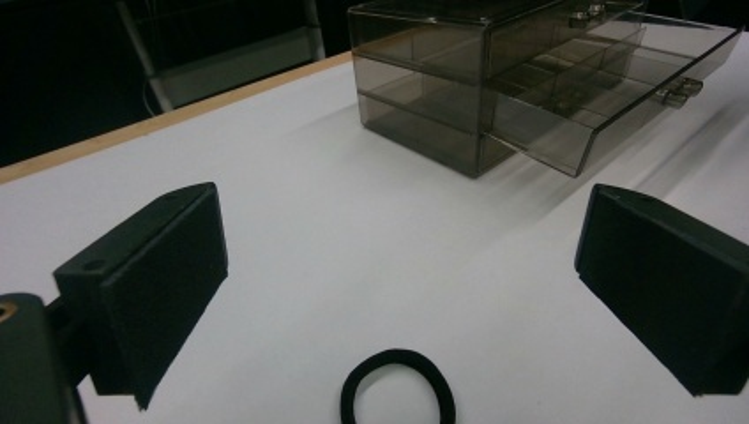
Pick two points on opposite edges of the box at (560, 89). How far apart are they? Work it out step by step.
Real span ≈ 24.8 cm
Endpoints: (357, 89), (700, 89)
Span in the image = 700 - 357 = 343 px
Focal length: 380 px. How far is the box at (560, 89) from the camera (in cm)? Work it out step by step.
Distance from the camera = focal length · real span / span in the image = 380 · 24.8 / 343 = 27.5 cm
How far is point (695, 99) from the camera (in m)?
0.345
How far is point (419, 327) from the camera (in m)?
0.190
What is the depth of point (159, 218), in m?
0.075
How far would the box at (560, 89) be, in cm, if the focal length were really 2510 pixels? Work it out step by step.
Distance from the camera = focal length · real span / span in the image = 2510 · 24.8 / 343 = 181.5 cm
